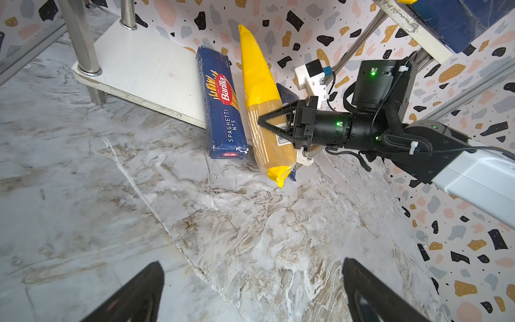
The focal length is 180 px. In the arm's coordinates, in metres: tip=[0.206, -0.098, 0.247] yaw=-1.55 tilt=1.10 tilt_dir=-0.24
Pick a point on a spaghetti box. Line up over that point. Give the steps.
Spaghetti box: at (224, 126)
Spot straight below the gripper: (179, 288)
Error right in the image ≈ 0.014 m
Error up in the image ≈ 0.229 m
Image right, in the arm's axes = (cos(yaw), sin(yaw)) = (cos(-1.55), sin(-1.55)) = (0.021, -1.000)
Image up, in the arm's axes = (-sin(yaw), cos(yaw)) = (1.000, 0.021)
Move = error right × image right + error up × image up = 0.014 × (0.021, -1.000) + 0.229 × (1.000, 0.021) = (0.229, -0.009) m
Target = tip + move = (0.206, -0.098) + (0.229, -0.009) = (0.435, -0.107) m
Distance to move = √(0.229² + (-0.009)²) = 0.229 m
Lined up before moving (within 0.02 m)? 0.229 ≥ 0.02, so no
